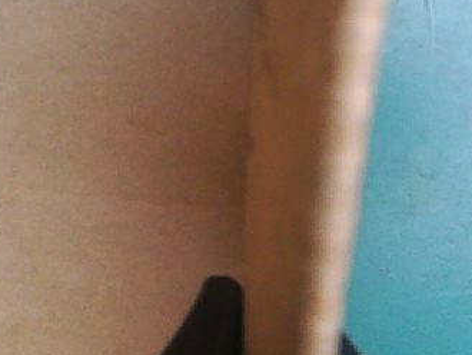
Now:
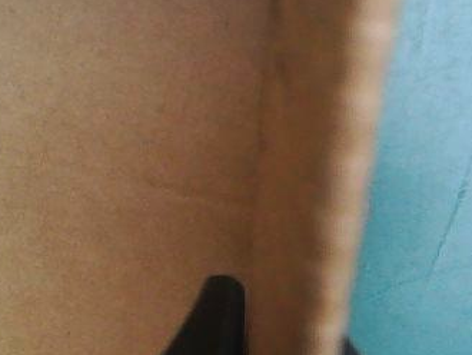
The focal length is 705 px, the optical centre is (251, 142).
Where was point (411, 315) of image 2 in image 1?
[433, 335]
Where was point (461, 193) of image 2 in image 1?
out of view
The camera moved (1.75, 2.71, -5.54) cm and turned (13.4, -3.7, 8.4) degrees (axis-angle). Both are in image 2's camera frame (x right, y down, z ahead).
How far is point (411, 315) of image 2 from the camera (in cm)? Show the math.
In image 1: (433, 335)
Lens distortion: small
With the camera's turn undone = (433, 335) rotated by (-13.4, 3.7, -8.4) degrees = (545, 497)
Parallax in y = 497 - 315 = 182 px
Pixels from centre = 497 - 142 = 355 px
Depth = (focal length * move down - pixels from centre * move ahead) / parallax = (705 * 2.71 - 355 * (-5.54)) / 182 = (1910.55 - (-1966.7)) / 182 = 3877.25 / 182 = 21.3 cm
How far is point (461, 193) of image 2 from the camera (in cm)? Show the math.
In image 1: out of view, so can't triangulate
Depth ~ 21.1 cm
